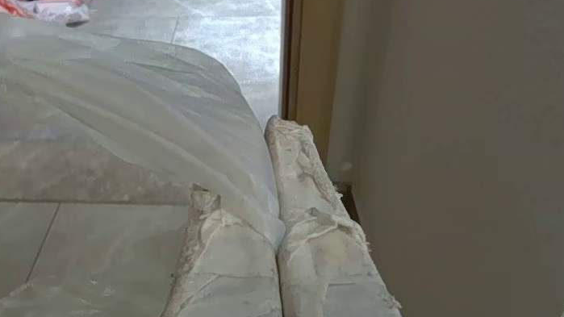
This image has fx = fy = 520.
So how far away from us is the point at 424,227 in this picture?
approximately 71.0 centimeters
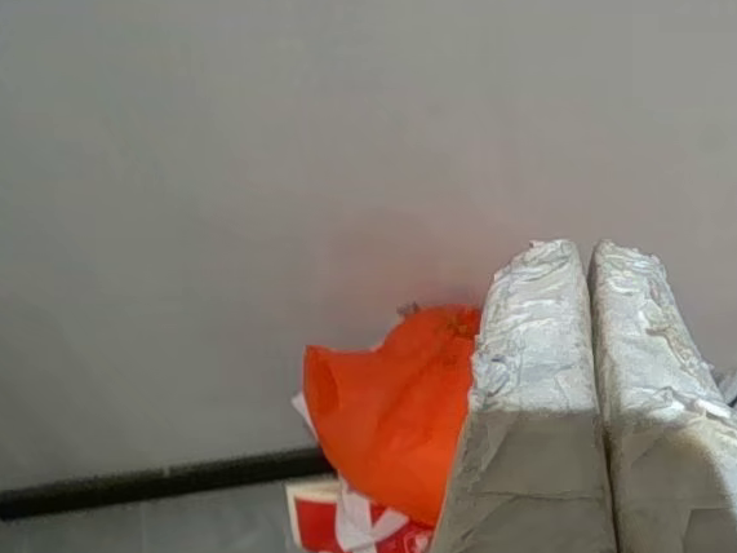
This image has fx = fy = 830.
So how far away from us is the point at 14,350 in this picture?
approximately 82.9 centimeters
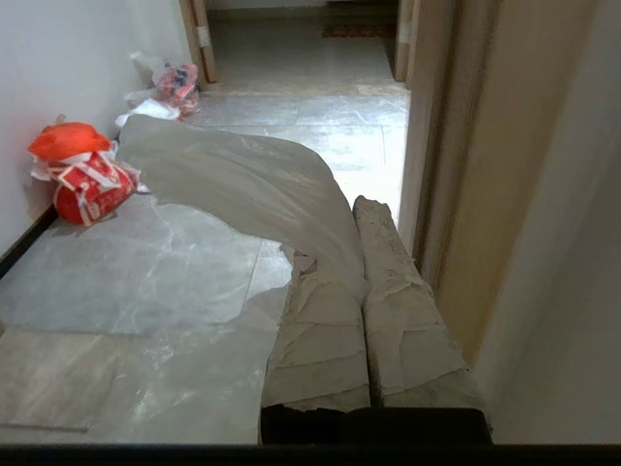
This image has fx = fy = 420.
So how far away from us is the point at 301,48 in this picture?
approximately 294.5 centimeters
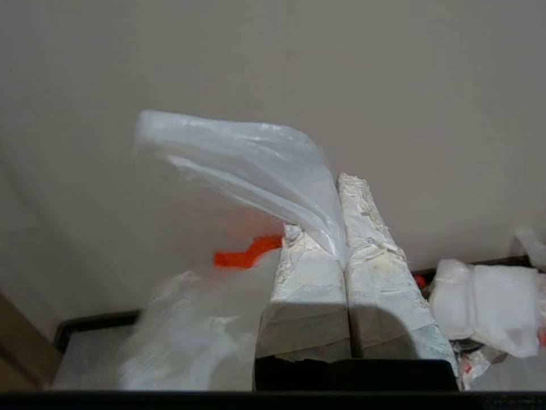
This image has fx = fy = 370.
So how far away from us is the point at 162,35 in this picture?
approximately 55.5 centimeters
